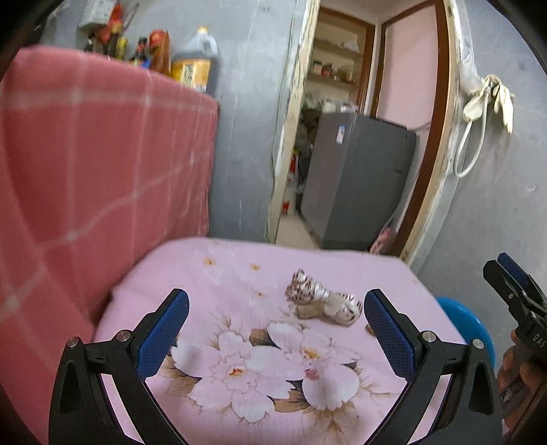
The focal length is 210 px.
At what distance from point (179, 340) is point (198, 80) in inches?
23.21

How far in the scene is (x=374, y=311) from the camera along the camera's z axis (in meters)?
0.090

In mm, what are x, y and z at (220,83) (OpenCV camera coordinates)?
(-166, -450, 509)

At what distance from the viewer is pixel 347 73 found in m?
1.526

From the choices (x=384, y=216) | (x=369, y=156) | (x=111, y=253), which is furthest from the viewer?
(x=384, y=216)

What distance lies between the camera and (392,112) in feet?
4.140

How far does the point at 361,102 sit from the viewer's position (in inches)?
61.79

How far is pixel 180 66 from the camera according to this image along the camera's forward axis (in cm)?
40.2

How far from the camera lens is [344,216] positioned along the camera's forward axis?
3.916ft

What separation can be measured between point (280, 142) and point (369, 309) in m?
0.624

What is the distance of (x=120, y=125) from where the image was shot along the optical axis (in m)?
0.133

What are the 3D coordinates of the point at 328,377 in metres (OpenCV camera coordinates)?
(0.047, 0.127, 0.147)

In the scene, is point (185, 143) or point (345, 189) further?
point (345, 189)

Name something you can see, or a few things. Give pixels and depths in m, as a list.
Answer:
- pink flowered tablecloth (212, 274): 0.245 m
- crumpled white-and-brown wrapper (323, 297): 0.226 m

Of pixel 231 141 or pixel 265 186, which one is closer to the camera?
pixel 231 141

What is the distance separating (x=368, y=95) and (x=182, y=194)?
1.959m

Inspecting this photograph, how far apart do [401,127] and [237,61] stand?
0.982 meters

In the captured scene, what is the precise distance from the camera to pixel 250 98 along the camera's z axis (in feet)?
1.794
